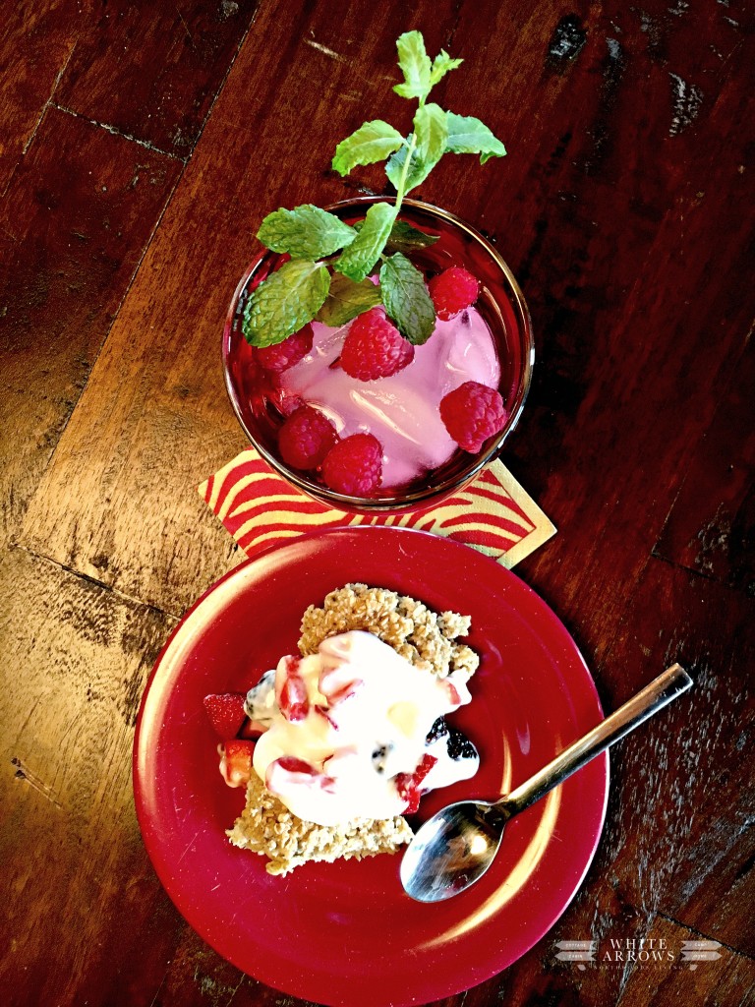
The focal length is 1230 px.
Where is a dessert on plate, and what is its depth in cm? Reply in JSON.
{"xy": [348, 729], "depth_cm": 44.6}
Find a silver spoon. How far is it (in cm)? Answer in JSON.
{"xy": [486, 820], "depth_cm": 46.8}
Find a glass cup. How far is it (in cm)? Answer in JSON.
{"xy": [431, 263], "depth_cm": 41.7}
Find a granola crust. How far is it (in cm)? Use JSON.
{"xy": [418, 651], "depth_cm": 46.5}
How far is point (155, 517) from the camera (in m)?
0.490
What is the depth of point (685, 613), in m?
0.480
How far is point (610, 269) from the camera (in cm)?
47.6
